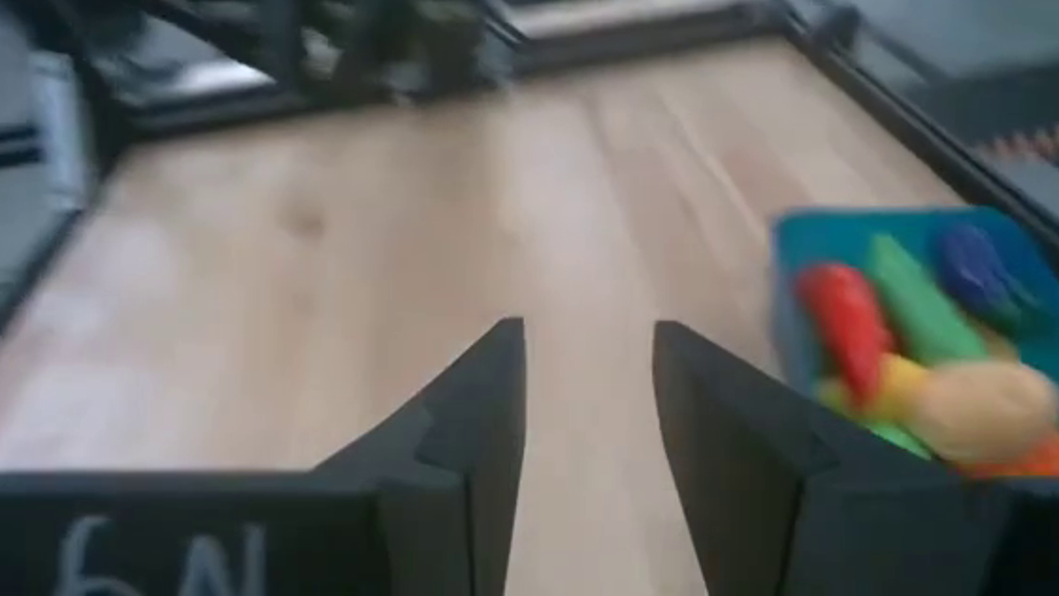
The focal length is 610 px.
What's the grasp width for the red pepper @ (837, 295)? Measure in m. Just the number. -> 0.03
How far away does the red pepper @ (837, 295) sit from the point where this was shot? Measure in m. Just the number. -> 0.30
